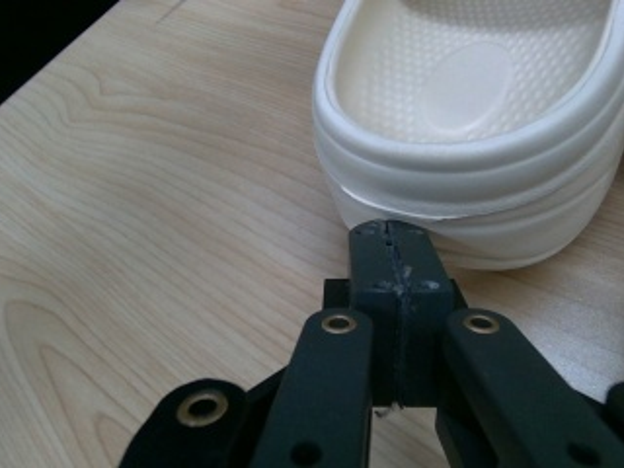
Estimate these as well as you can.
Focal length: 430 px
The distance of point column 143, row 114 from the light wooden table seen at column 104, row 213 is about 2.7 inches.
Out of point column 468, row 385 and the light wooden table seen at column 104, row 213, closest to the camera is point column 468, row 385.
Of point column 591, row 287 and point column 143, row 114, the one with the larger depth is point column 143, row 114.
The depth of point column 389, row 340 is 3.1 inches.
From the lens, point column 334, row 293 is about 3.7 inches away.
The image puts point column 125, row 429 at a depth of 6.1 inches.
The range from the camera to point column 133, row 59 is 11.7 inches.
